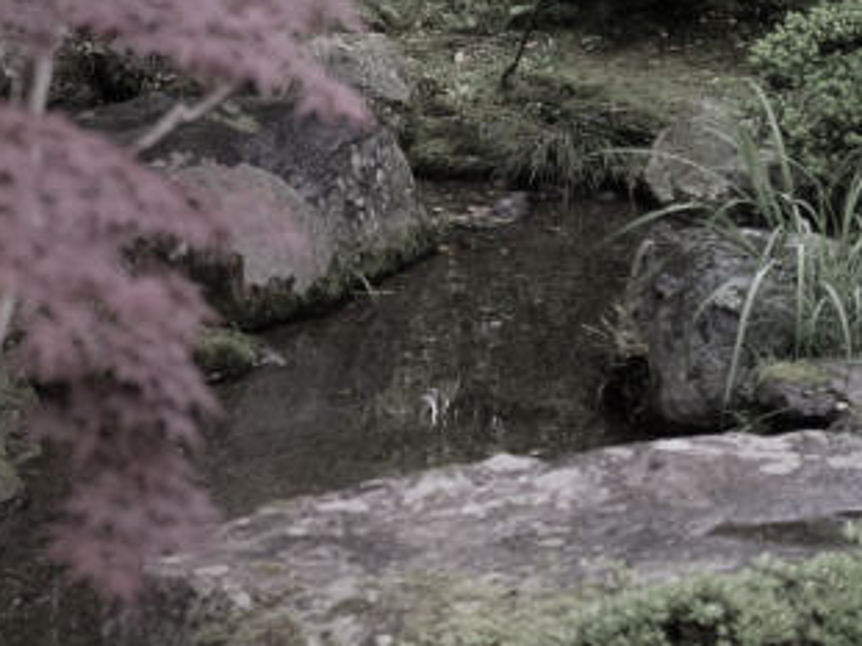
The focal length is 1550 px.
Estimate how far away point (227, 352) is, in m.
7.230
